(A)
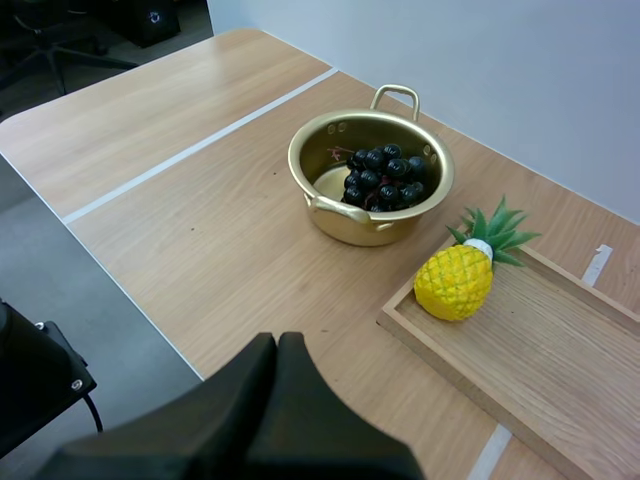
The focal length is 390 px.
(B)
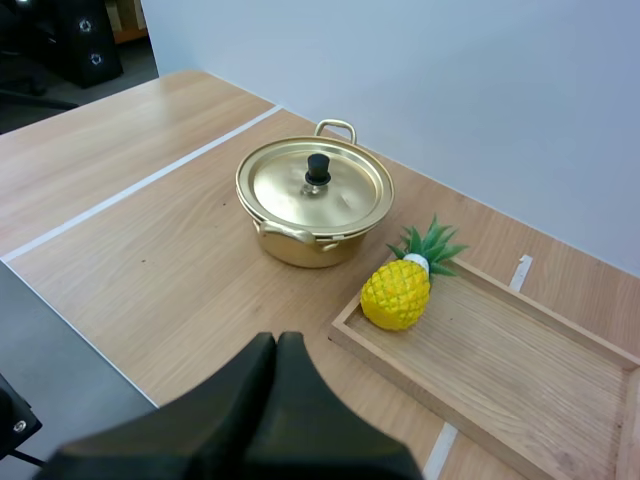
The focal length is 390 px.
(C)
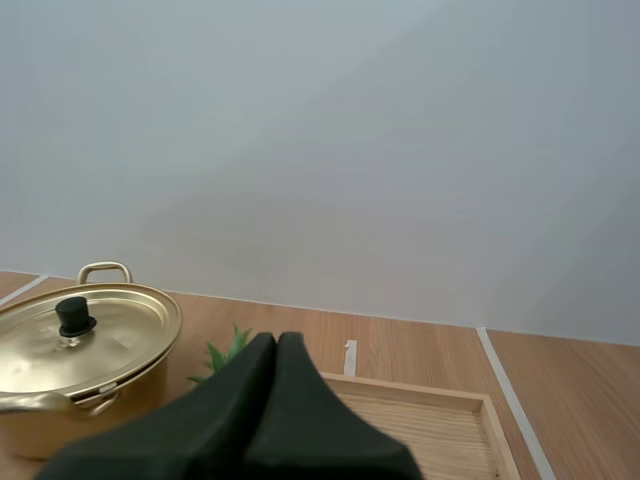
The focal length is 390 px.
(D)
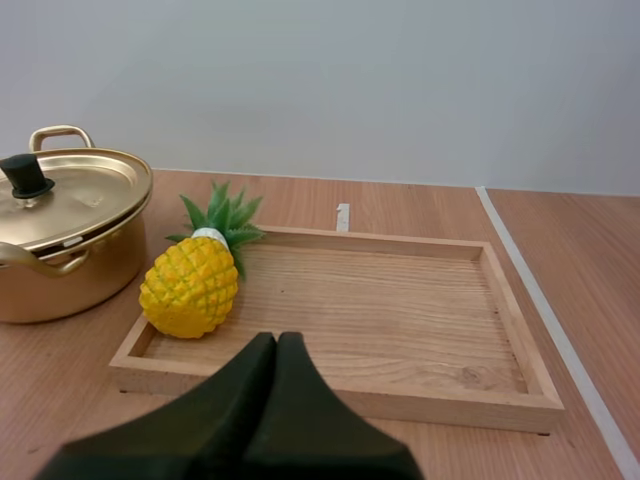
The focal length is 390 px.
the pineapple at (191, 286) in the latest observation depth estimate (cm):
23.0
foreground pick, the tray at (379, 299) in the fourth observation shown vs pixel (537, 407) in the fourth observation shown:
pixel (537, 407) in the fourth observation shown
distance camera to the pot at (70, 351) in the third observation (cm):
30.0
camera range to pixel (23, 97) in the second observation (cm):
161.5
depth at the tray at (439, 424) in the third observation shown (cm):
33.9
